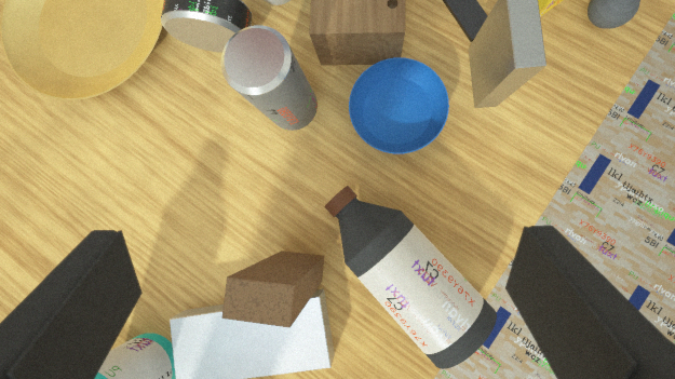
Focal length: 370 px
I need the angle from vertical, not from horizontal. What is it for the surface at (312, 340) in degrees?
90
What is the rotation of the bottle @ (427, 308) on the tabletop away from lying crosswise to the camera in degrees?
47
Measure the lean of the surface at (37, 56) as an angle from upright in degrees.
67
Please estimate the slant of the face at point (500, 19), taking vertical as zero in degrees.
0
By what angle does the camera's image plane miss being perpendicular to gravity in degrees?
6
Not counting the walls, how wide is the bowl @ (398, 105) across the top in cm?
9
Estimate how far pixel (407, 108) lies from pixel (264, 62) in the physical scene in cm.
17
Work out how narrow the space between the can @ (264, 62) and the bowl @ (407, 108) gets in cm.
4
